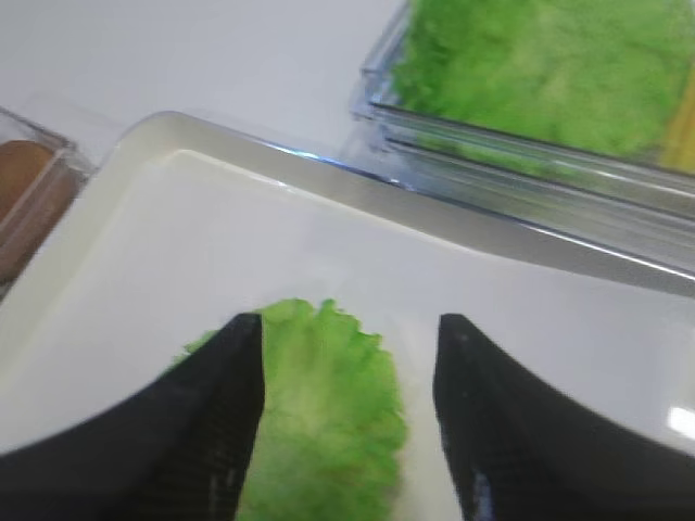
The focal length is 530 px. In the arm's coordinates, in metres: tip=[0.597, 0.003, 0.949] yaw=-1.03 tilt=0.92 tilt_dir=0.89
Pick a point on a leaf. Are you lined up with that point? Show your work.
Leaf: pixel (326, 411)
Going straight down, the gripper lands at: (455, 418)
Offset right in the image ~ -0.046 m
Offset up in the image ~ 0.002 m
Image right, in the arm's axes = (cos(yaw), sin(yaw)) = (cos(-1.03), sin(-1.03)) = (0.515, -0.857)
Image up, in the arm's axes = (-sin(yaw), cos(yaw)) = (0.857, 0.515)
Move = offset right * image right + offset up * image up = -0.046 * (0.515, -0.857) + 0.002 * (0.857, 0.515) = (-0.022, 0.040) m
Target = tip + move = (0.597, 0.003) + (-0.022, 0.040) = (0.575, 0.043) m
Distance to move = sqrt((-0.022)**2 + 0.040**2) = 0.046 m
Lined up (within 0.02 m)? 0.046 >= 0.02, so no
